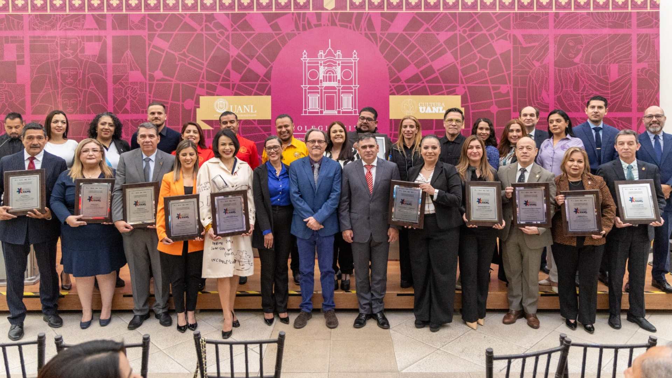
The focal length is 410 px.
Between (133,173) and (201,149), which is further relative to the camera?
(201,149)

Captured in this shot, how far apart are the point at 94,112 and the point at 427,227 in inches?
217

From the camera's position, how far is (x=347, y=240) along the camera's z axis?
150 inches

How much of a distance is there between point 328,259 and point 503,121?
4060mm

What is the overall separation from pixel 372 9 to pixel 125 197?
450 centimetres

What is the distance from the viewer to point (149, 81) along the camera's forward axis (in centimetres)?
627

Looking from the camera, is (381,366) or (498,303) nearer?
(381,366)

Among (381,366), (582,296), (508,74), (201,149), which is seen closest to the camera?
(381,366)

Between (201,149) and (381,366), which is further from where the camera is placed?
(201,149)

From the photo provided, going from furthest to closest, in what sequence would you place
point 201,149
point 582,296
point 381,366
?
1. point 201,149
2. point 582,296
3. point 381,366

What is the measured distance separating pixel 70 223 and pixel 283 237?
6.18 ft

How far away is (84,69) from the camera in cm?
627

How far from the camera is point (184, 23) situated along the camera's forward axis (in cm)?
621

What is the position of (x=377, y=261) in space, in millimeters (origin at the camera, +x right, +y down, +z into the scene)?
(389, 687, 3859)

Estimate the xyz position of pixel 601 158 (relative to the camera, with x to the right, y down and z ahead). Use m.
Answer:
(2.97, -0.35, 4.57)

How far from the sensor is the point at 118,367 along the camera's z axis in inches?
42.9

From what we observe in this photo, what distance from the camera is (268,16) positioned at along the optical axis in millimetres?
6184

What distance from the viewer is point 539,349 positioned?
136 inches

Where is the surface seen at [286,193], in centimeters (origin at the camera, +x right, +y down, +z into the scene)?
(-46, 4, 379)

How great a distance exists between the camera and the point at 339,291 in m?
4.32

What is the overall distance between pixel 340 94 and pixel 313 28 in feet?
3.50

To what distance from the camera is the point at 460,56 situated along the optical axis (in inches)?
246

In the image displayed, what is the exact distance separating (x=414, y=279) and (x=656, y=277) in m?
2.66
